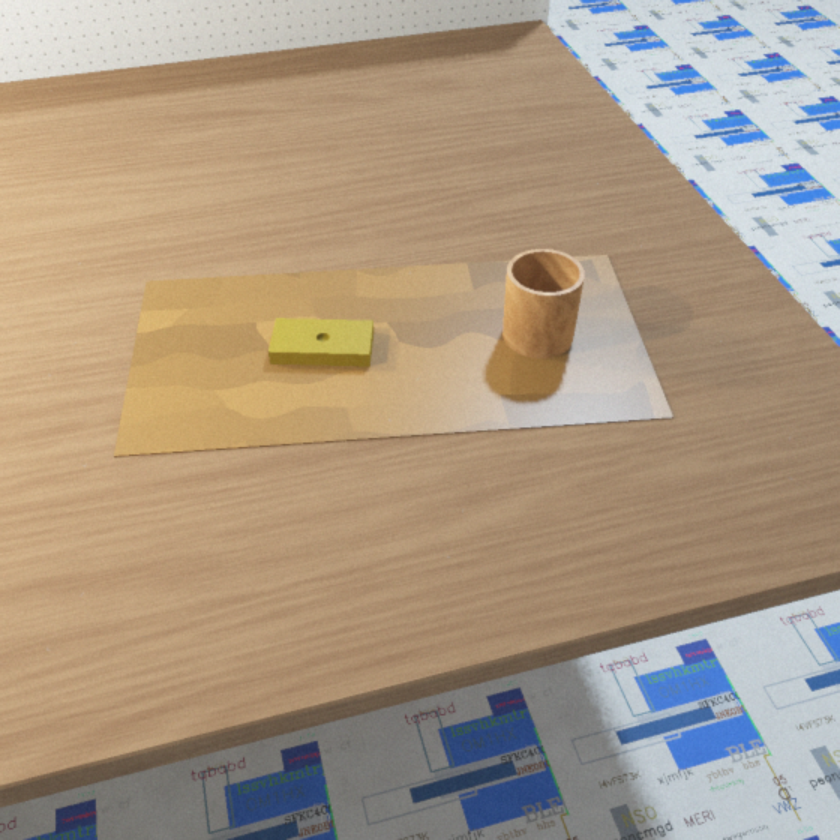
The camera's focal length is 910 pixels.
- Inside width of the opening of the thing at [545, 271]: 0.063 metres
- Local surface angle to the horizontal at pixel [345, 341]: 0 deg
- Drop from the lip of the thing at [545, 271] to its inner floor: 0.074 metres
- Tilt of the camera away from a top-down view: 44 deg
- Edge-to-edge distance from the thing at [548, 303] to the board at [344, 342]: 0.127 metres
